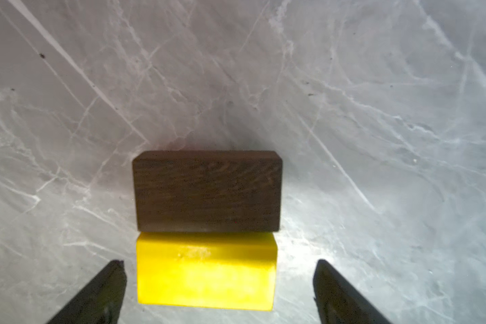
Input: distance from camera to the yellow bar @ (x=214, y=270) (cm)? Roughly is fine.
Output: 10 centimeters
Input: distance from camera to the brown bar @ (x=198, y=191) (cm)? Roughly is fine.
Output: 9 centimeters
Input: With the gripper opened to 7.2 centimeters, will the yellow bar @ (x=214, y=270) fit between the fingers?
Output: Yes
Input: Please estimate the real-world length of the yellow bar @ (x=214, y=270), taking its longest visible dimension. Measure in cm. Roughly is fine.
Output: 6 centimeters
